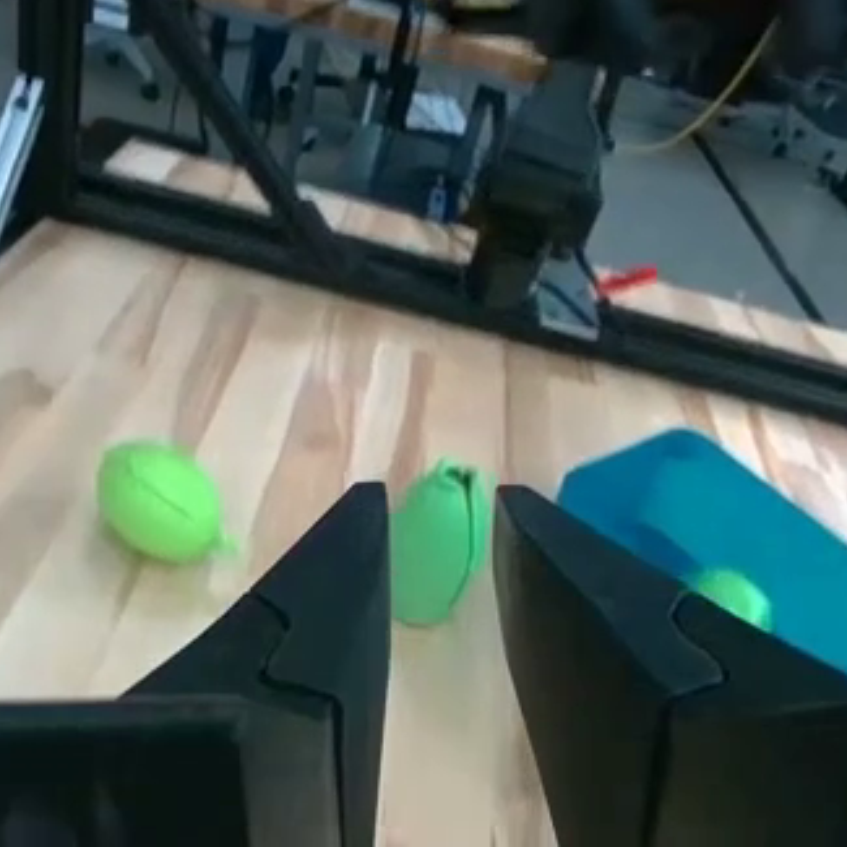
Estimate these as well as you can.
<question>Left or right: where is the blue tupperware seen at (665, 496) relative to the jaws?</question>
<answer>right</answer>
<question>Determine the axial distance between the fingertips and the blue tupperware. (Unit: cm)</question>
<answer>36.0 cm</answer>
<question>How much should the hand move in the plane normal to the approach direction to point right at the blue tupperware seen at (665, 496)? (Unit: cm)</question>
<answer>right 16.1 cm, then down 19.1 cm</answer>
